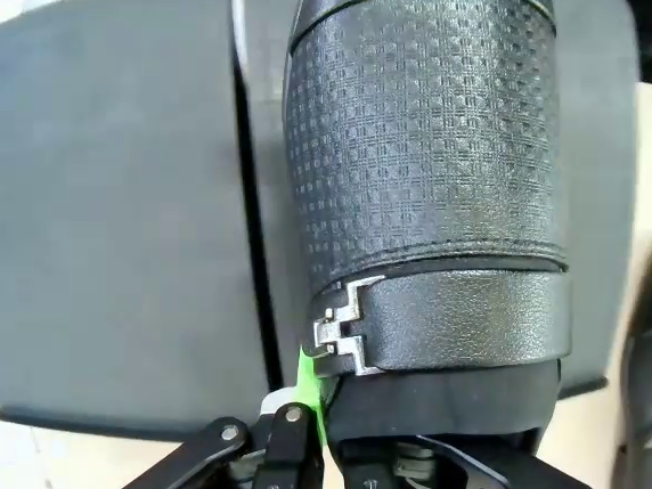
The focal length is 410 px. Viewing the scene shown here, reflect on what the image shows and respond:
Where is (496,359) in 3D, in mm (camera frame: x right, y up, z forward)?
(37, -25, 82)

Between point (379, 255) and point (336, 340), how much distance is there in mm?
23

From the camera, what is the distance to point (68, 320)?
7.86 inches

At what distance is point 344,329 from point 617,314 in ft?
0.709

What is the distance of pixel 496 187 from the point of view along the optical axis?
0.088m

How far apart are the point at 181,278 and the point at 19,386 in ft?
0.513

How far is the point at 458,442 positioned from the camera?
0.085 metres

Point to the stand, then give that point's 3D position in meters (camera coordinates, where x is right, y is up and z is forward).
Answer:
(98, 194), at (-0.112, 0.025, 0.181)

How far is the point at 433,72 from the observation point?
3.49 inches

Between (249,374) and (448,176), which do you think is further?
(249,374)

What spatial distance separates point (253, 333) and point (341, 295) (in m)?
0.117

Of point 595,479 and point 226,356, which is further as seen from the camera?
point 595,479

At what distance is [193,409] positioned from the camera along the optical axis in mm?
215

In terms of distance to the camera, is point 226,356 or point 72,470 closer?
point 226,356

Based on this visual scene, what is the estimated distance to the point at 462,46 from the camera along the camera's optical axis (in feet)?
0.286

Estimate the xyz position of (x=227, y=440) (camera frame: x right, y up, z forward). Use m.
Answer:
(-0.025, -0.050, 0.096)

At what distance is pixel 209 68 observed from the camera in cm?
16.7

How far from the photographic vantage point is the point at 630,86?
0.173 m
